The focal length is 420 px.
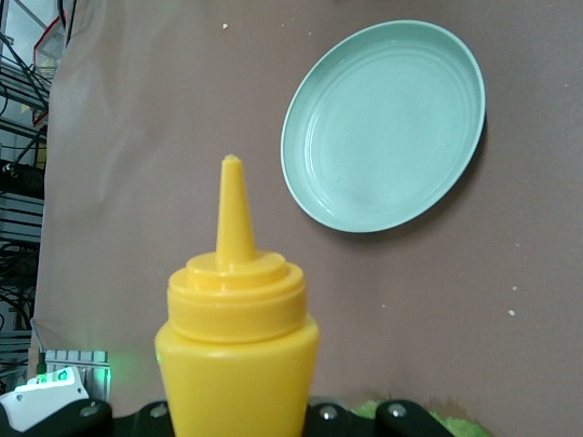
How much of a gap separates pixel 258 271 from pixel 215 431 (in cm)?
3.7

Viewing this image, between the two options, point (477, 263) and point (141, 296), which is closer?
point (477, 263)

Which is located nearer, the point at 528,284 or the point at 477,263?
the point at 528,284

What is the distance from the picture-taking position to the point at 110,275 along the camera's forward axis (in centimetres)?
63.3

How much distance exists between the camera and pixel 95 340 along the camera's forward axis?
0.63m

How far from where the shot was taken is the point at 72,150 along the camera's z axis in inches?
30.91

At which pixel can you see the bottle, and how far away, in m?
[238,378], 0.089 m

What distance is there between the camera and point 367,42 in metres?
0.41

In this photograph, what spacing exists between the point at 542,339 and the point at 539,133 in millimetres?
154

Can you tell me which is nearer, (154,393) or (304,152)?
(304,152)

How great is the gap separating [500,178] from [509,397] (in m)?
0.17

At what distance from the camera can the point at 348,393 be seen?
373mm

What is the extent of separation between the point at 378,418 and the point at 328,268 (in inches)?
11.98

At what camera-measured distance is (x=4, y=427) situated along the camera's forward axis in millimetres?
501

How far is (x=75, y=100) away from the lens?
817 millimetres

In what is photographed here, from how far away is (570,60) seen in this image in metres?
0.32

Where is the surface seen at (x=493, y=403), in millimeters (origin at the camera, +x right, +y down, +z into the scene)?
(149, 136, 307)

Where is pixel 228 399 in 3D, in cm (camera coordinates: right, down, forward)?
(-1.4, 4.0, 8.9)
